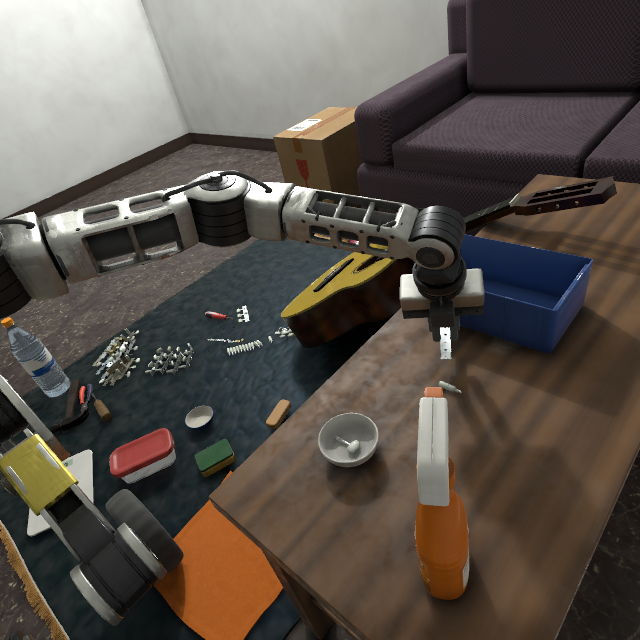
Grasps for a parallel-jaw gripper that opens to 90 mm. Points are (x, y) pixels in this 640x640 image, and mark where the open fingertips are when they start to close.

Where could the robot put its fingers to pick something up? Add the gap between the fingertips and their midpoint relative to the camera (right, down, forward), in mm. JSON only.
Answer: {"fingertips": [[408, 447], [462, 450]], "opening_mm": 47, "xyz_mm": [101, 113, 417]}

